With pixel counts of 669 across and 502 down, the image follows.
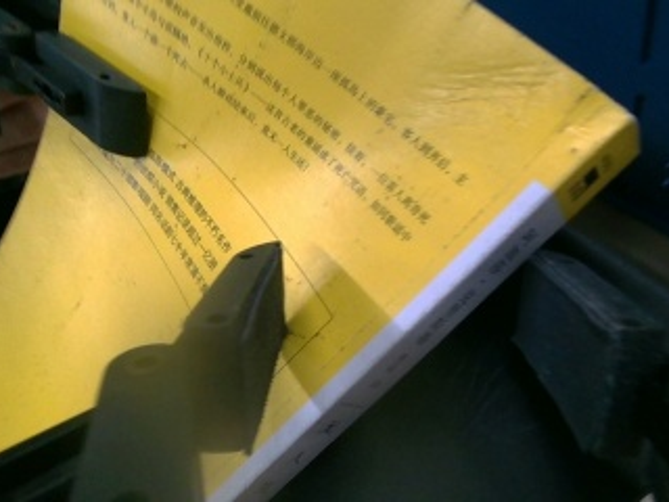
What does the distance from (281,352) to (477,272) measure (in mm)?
49

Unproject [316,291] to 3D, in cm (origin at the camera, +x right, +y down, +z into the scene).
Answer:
(-0.4, 1.0, 11.7)

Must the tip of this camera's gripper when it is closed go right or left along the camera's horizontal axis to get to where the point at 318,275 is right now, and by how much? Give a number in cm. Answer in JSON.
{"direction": "left", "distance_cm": 1.9}

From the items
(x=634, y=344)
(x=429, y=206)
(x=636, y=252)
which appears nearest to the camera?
(x=634, y=344)

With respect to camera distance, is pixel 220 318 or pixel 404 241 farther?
pixel 404 241

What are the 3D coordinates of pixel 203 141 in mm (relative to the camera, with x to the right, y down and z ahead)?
(-38, -32, 137)

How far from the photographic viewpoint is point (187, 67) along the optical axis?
0.139 m

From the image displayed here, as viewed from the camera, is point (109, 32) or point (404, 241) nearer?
point (404, 241)

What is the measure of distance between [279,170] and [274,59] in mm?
31

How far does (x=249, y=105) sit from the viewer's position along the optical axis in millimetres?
131

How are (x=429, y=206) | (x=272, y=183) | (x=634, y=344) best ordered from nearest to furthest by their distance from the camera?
(x=634, y=344) → (x=429, y=206) → (x=272, y=183)

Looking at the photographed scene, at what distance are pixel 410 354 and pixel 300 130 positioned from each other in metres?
0.066

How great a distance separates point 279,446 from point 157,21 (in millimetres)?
130

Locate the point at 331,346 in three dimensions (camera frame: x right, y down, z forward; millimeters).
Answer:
(-1, 23, 112)

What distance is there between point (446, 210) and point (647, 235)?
9.6 centimetres

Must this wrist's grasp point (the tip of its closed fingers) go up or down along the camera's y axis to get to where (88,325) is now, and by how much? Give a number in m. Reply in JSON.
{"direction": "down", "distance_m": 0.021}

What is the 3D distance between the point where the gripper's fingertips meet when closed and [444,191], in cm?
2.4

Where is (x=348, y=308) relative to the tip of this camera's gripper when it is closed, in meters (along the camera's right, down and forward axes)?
(-0.012, 0.008, 0.001)

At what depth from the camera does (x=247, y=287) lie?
3.25 inches

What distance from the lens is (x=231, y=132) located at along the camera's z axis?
0.133 m

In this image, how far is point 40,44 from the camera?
0.141 meters

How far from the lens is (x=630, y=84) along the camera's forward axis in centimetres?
12.8

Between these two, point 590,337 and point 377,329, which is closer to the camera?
point 590,337

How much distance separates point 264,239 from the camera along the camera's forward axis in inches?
4.98

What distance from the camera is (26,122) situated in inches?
8.11

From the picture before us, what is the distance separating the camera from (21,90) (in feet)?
0.497

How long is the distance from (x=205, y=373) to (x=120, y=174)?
0.370 feet
